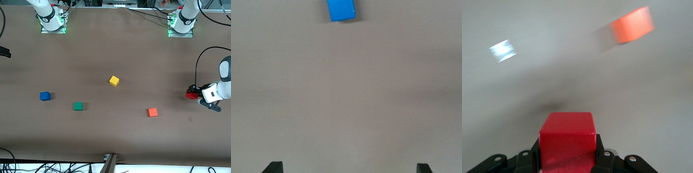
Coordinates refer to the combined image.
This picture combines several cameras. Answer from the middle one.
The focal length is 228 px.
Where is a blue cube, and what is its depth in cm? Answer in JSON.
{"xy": [340, 6], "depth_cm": 45.4}
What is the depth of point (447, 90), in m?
0.57
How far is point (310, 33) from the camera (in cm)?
51.8
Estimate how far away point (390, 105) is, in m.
0.59
